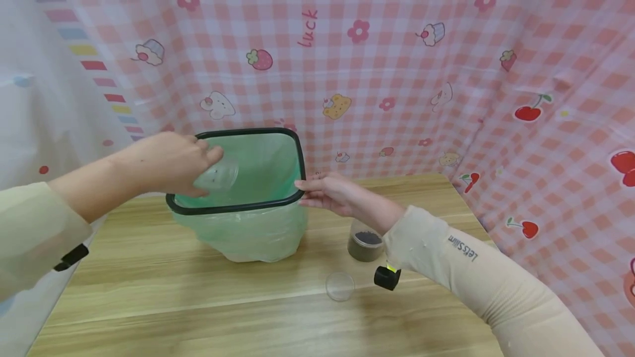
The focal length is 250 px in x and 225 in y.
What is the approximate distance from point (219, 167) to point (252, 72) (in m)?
0.222

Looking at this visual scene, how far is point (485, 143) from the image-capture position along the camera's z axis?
61.7 centimetres

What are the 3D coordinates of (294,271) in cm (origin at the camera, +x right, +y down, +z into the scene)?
(-5.7, 23.8, 57.0)

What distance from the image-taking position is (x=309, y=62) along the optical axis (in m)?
0.473

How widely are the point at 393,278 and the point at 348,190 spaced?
0.447 feet

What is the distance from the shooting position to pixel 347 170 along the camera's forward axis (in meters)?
0.753

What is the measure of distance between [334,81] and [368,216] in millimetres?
333

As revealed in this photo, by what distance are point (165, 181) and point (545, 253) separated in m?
0.684

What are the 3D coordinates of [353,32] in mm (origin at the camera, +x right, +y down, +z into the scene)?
(60, -290, 442)

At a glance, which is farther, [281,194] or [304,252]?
[304,252]

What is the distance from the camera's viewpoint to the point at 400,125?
2.039 ft

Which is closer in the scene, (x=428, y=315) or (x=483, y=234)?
(x=428, y=315)

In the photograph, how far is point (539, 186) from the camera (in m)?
0.521

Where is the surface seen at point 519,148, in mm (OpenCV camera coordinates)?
(428, -71, 530)

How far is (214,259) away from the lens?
23.07 inches

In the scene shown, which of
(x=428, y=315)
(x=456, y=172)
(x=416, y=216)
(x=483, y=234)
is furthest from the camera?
(x=456, y=172)

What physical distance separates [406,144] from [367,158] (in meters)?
0.115

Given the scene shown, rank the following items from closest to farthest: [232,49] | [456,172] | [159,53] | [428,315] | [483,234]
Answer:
[159,53] < [232,49] < [428,315] < [483,234] < [456,172]

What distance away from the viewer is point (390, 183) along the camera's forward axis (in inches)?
31.00

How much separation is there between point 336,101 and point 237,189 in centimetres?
31.0

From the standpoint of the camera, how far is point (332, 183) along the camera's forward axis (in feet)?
1.184

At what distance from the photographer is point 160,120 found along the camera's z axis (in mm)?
468

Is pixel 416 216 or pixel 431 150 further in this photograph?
pixel 431 150
